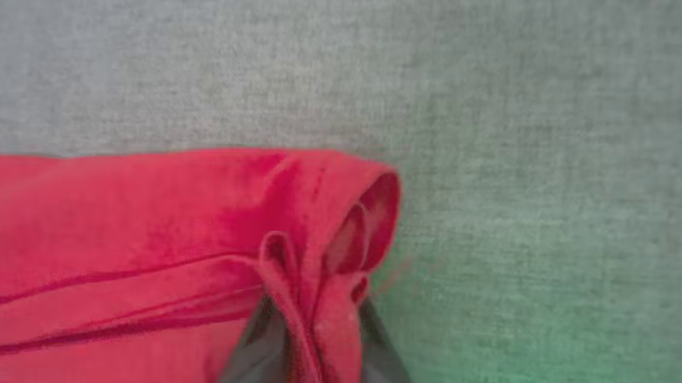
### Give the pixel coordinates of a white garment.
I can't answer that: there isn't a white garment in the photo.

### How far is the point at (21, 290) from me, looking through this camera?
approx. 0.103 metres

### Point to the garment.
(47, 256)

